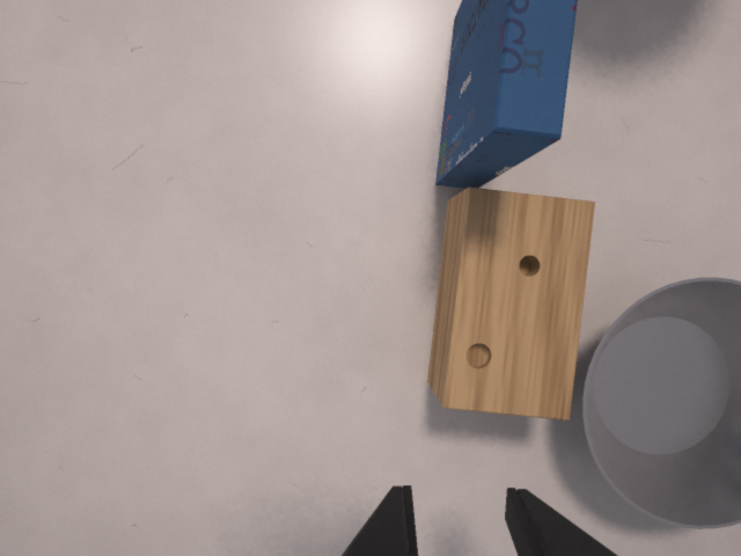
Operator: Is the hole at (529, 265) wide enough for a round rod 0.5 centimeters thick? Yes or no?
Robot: Yes.
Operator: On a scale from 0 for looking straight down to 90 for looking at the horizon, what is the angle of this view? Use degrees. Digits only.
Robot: 3
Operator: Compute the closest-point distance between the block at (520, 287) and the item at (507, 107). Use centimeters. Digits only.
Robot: 0.6
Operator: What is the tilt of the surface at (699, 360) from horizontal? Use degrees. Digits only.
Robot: 0
